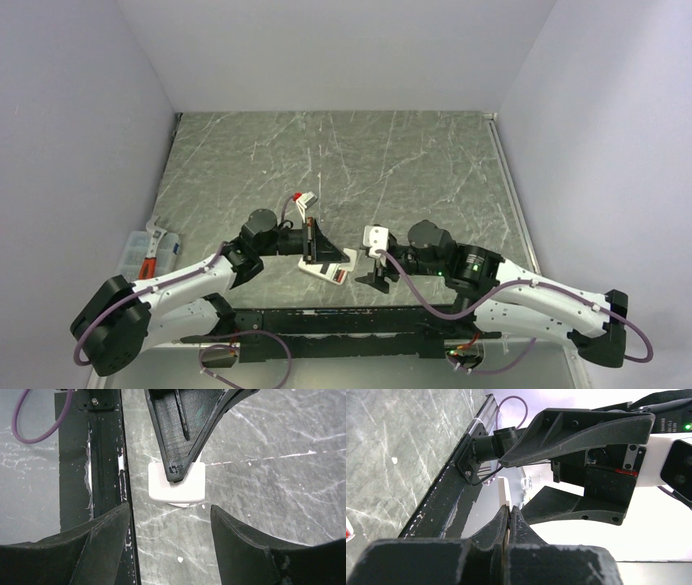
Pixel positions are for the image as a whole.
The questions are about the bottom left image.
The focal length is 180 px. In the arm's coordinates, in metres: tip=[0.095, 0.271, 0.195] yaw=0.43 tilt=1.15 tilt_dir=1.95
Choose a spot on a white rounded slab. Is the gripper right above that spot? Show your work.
White rounded slab: at (176, 487)
Going straight down, the gripper lands at: (162, 524)
Gap right in the image ~ 0.005 m
Gap up in the image ~ 0.016 m
Image right, in the arm's axes = (cos(yaw), sin(yaw)) = (cos(0.43), sin(0.43)) = (0.909, 0.417)
Image up, in the arm's axes = (-sin(yaw), cos(yaw)) = (-0.417, 0.909)
Move = gap right * image right + gap up * image up = 0.005 * (0.909, 0.417) + 0.016 * (-0.417, 0.909) = (-0.002, 0.017) m
New position = tip + move = (0.095, 0.271) + (-0.002, 0.017) = (0.093, 0.288) m
Distance to move = sqrt((-0.002)**2 + 0.017**2) = 0.017 m
Lined up (within 0.02 m)? 0.017 < 0.02, so yes
